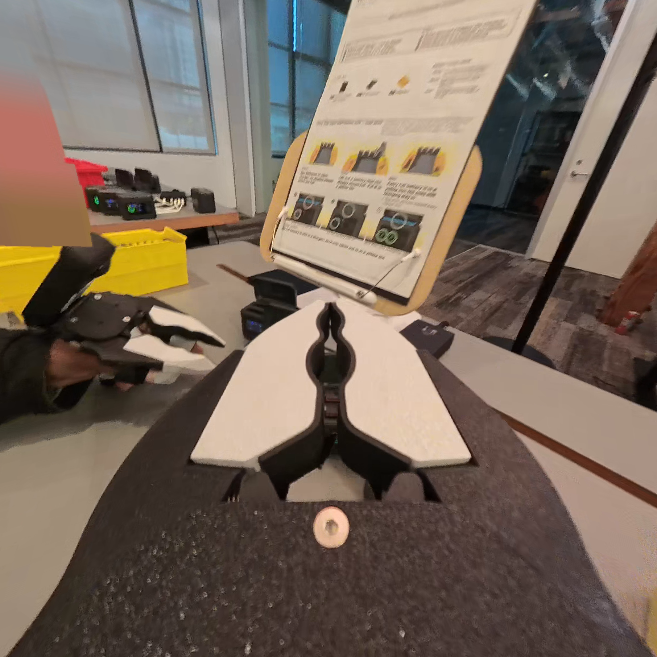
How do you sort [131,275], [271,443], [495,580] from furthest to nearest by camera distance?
[131,275], [271,443], [495,580]

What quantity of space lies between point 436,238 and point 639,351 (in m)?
2.28

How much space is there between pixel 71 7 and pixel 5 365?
430.1 centimetres

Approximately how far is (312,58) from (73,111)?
343.3 cm

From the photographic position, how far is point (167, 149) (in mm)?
3603

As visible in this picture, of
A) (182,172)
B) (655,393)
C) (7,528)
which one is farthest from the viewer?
(182,172)

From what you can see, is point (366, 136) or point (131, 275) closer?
point (366, 136)

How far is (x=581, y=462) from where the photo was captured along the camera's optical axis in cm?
31.8

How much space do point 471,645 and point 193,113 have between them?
487.1 centimetres

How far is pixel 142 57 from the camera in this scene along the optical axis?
121.84 inches

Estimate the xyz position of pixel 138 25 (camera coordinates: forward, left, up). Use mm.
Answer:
(2977, 1971, 3159)

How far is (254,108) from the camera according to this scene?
3.84m

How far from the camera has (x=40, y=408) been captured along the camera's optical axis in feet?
0.99

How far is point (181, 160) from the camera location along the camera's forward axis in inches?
146.30

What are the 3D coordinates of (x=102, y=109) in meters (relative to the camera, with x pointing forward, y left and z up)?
(3.043, 2.378, 2.319)

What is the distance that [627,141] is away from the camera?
2.56 metres

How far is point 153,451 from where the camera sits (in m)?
0.07

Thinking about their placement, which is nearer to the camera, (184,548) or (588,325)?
(184,548)

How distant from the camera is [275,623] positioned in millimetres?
41

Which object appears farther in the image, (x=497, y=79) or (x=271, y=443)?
(x=497, y=79)

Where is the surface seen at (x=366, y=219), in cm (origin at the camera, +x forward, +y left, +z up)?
(41.7, -5.4, 15.9)

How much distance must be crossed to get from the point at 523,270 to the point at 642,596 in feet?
11.07

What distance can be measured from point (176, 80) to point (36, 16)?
3.877 ft
